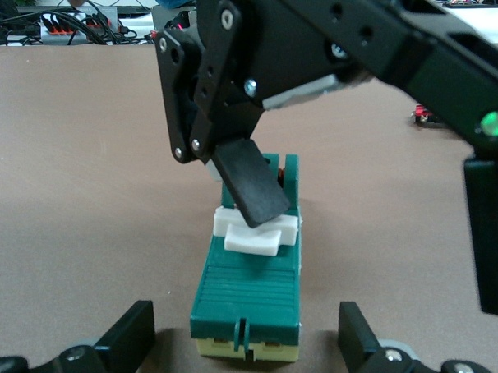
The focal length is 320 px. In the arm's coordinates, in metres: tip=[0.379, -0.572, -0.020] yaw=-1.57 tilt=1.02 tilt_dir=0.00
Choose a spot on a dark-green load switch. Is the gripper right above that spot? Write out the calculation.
Dark-green load switch: pixel (249, 293)
Where the gripper would land: (245, 321)
Gap right in the picture: about 0.004 m
Gap up in the picture: about -0.012 m (measured in the arm's xy plane; from this camera angle, the point appears above the landing spot)
Picture right, in the arm's axes = (cos(yaw), sin(yaw)) = (cos(-1.57), sin(-1.57)) = (0.001, -1.000)
Picture up, in the arm's axes = (-sin(yaw), cos(yaw)) = (1.000, 0.001)
Move = gap right * picture right + gap up * picture up = 0.004 * (0.001, -1.000) + (-0.012) * (1.000, 0.001) = (-0.012, -0.004) m
Goal = tip + move = (0.379, -0.572) + (-0.012, -0.004) = (0.367, -0.576) m
Length of the move = sqrt((-0.012)^2 + (-0.004)^2) = 0.013 m
Lined up (within 0.02 m)? 0.013 < 0.02, so yes
